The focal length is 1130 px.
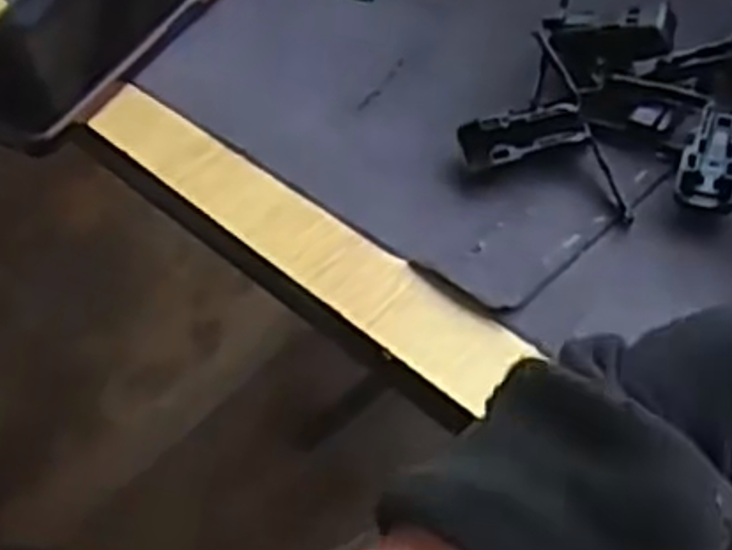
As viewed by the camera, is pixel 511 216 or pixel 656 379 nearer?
pixel 656 379

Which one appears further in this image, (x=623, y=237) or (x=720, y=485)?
(x=623, y=237)

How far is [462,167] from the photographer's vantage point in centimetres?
42.0

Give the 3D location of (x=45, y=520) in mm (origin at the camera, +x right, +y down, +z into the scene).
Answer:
(-254, 194, 901)

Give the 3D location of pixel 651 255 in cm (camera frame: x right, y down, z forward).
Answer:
(9.9, -0.7, 39.1)

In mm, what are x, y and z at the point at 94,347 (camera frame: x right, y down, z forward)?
(-193, 51, 803)

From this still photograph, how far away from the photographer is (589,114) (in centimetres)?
42.2

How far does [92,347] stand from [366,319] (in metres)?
0.46

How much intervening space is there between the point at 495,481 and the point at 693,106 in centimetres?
25.2

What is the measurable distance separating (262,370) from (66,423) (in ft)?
0.60

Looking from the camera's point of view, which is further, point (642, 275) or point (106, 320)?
point (106, 320)

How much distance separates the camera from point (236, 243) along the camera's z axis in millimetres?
413

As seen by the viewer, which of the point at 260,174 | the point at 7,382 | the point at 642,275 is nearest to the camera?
the point at 642,275

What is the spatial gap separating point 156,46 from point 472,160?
154 millimetres

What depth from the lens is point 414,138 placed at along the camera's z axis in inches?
17.17

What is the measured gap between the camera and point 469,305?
38.0cm

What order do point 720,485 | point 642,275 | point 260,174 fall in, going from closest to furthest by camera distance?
1. point 720,485
2. point 642,275
3. point 260,174

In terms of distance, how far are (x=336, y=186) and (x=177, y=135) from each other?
7.1cm

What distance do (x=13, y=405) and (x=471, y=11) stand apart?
465mm

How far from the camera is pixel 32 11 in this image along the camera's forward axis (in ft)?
2.37

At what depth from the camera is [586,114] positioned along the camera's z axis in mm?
422

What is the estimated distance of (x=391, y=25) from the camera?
18.97 inches

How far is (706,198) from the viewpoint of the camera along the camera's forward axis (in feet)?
1.29
